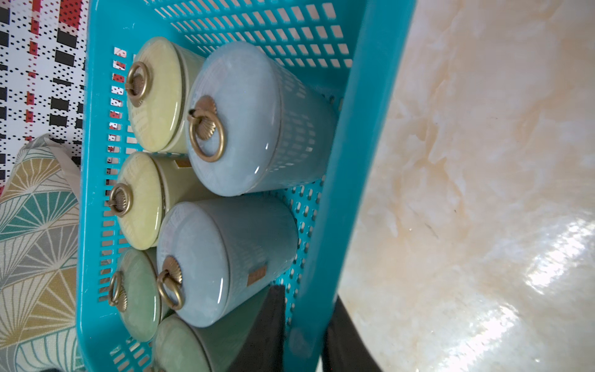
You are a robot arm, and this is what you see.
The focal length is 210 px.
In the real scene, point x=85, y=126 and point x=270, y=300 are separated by 23.5 cm, point to point.
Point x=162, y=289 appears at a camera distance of 12.5 cm.
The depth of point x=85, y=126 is 19.2 cm.
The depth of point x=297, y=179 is 13.1 cm.
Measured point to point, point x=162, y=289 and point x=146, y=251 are 5.9 cm apart.
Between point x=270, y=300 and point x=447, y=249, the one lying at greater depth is point x=447, y=249.
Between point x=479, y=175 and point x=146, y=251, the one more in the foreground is point x=479, y=175.
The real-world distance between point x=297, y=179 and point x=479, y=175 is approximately 11.6 cm.
